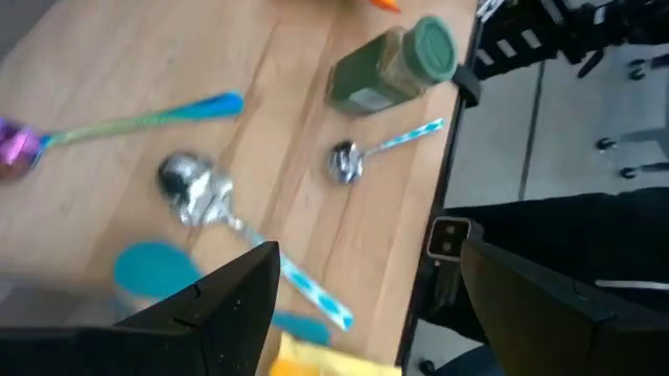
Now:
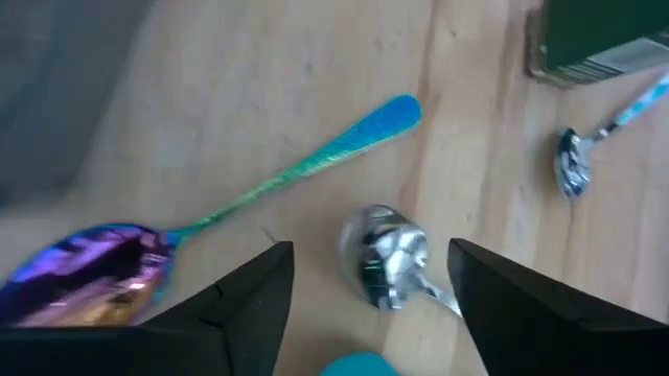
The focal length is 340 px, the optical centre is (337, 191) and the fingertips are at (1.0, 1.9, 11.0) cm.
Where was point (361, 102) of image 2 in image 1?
[202, 90]
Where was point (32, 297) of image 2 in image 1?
out of view
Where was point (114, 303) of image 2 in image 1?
out of view
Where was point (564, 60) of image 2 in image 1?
[342, 96]
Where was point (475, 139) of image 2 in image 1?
[282, 132]
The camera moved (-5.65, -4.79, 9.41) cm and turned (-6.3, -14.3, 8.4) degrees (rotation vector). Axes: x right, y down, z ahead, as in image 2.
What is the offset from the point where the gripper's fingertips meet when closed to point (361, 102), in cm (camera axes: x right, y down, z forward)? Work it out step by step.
Match in image 1: (202, 90)
Lens distortion: small
With the camera's turn undone = (202, 90) rotated by (6.3, 14.3, -8.4) degrees = (275, 71)
Disparity in x = 275 - 361 = -86 px
Pixels from centre = 275 - 337 = -62 px
Depth = (focal length × move right - pixels from centre × move ahead) / disparity = (340 × (-5.65) - (-62) × 9.41) / (-86) = (-1921 - (-583.42)) / (-86) = -1337.58 / (-86) = 15.6 cm
Right of the camera = (x - centre x) × depth / focal length = (361 - 337) × 15.6 / 340 = 1.1 cm
Down from the camera = (y - centre y) × depth / focal length = (102 - 191) × 15.6 / 340 = -4.1 cm
From the fingertips = (right, down, depth) - fingertips = (1.1, -4.1, 15.6) - (1.0, 1.9, 11.0) = (0.1, -6.0, 4.6) cm
Between the fingers? no
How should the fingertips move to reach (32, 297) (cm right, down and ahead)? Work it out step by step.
Match in image 1: out of view, so can't triangulate
Estimated depth ≈ 9.7 cm
Right of the camera = (x - centre x) × depth / focal length = (32 - 337) × 9.7 / 340 = -8.7 cm
Down from the camera = (y - centre y) × depth / focal length = (297 - 191) × 9.7 / 340 = 3.0 cm
From the fingertips = (right, down, depth) - fingertips = (-8.7, 3.0, 9.7) - (1.0, 1.9, 11.0) = (-9.7, 1.1, -1.3) cm
Between the fingers? no
